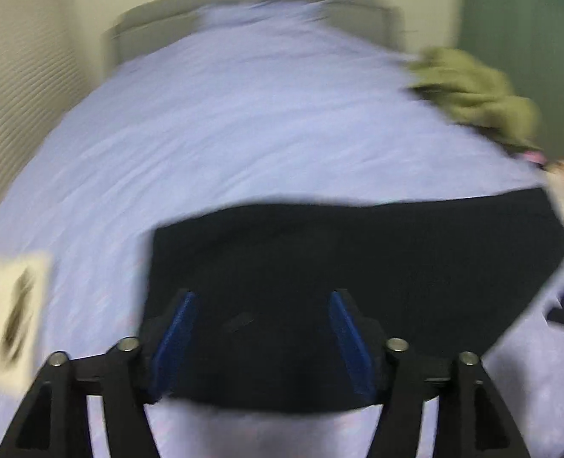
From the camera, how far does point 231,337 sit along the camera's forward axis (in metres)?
0.239

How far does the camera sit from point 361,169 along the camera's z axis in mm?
437

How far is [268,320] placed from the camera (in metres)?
0.252

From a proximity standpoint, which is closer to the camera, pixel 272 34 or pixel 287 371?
pixel 287 371

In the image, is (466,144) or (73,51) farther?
(73,51)

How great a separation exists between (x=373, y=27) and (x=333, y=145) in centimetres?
134.7

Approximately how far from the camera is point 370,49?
1.031 m

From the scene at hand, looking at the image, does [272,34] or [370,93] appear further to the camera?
[272,34]

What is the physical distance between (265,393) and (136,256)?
0.793 feet

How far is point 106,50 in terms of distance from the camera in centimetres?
127.7

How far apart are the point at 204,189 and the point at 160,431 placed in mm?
342

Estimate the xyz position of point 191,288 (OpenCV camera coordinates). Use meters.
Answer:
(-0.100, 0.066, 0.274)

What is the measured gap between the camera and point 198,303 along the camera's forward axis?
26.0 centimetres

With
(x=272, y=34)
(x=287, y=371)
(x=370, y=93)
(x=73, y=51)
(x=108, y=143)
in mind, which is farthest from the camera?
(x=73, y=51)

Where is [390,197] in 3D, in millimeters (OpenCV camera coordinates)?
(175, -51, 396)

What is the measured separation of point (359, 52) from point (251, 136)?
37.61 inches

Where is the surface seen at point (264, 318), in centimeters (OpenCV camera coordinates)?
(-1.7, 9.1, 25.4)

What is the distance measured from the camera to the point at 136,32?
1.055 meters

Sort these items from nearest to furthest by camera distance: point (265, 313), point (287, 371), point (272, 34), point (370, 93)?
1. point (287, 371)
2. point (265, 313)
3. point (370, 93)
4. point (272, 34)

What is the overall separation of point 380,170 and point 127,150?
51.5 cm

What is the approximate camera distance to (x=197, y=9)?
104.1 cm

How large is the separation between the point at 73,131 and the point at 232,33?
0.822 m

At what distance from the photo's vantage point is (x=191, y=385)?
217 millimetres
